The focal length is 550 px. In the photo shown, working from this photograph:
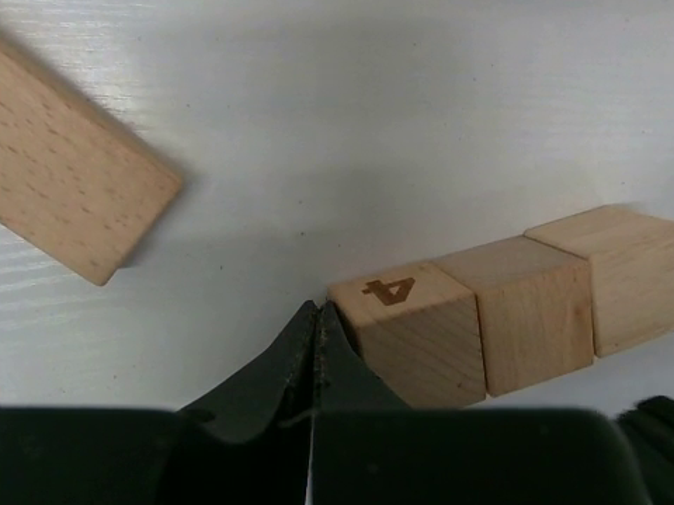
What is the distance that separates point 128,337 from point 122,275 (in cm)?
1.6

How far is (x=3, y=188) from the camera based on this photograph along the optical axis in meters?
0.113

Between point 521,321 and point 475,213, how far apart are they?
36 mm

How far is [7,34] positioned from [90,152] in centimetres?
3.3

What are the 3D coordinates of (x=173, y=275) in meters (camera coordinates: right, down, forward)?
(-0.042, 0.006, 0.140)

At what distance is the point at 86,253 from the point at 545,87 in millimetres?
126

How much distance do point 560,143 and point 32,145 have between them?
13.5cm

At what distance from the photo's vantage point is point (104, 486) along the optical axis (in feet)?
0.103

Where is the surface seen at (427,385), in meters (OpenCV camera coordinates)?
(0.022, 0.032, 0.131)

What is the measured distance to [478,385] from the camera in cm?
13.5

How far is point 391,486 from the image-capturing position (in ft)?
0.103

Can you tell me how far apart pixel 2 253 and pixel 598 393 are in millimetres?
181

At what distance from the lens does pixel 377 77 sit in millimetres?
141

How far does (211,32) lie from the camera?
0.129 meters

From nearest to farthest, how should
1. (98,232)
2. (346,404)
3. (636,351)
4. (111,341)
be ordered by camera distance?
1. (346,404)
2. (98,232)
3. (111,341)
4. (636,351)

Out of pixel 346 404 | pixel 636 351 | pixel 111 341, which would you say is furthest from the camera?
pixel 636 351

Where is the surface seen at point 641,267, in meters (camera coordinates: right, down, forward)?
(0.077, 0.004, 0.139)

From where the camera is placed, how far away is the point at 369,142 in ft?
0.474

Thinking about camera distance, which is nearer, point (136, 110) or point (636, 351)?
point (136, 110)

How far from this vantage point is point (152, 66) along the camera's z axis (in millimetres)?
128

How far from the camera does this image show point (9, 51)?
0.110 m

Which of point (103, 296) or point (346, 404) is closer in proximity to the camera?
point (346, 404)

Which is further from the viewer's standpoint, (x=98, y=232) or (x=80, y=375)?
(x=80, y=375)
